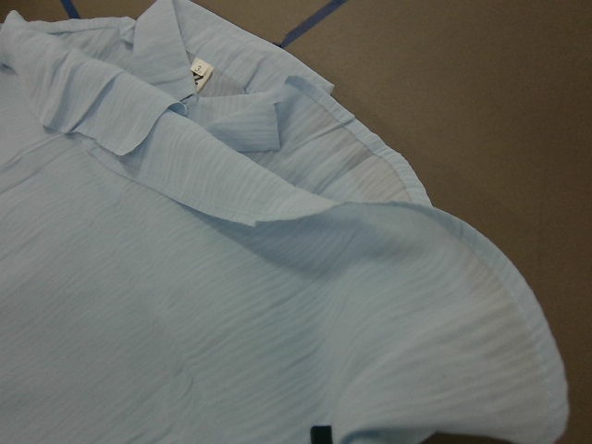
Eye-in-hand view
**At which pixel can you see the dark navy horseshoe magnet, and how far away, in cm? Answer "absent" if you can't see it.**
absent

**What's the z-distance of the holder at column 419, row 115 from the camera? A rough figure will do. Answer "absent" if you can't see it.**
absent

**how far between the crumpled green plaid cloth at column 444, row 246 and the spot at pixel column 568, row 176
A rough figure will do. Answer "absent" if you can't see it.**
absent

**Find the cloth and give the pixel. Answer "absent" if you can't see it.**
column 184, row 306

